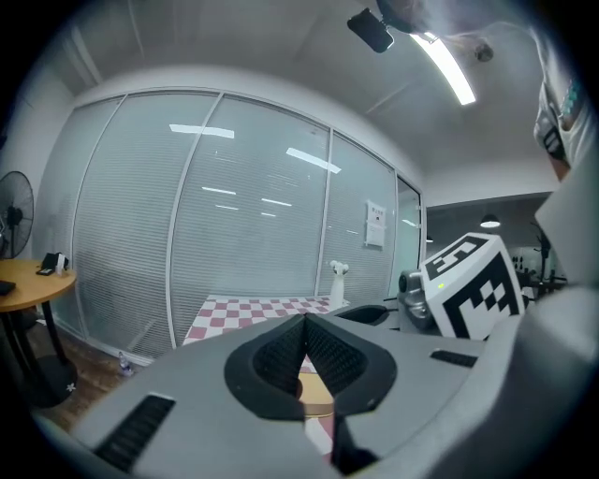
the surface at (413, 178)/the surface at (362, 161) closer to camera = the surface at (362, 161)
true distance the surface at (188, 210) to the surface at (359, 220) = 1.4 meters
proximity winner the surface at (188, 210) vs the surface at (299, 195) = the surface at (188, 210)
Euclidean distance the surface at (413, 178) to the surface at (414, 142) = 0.7 meters
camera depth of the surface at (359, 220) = 1.3 meters
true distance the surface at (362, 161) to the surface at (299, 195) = 0.9 meters
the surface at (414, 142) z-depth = 1.8 meters
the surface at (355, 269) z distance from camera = 1.3 meters
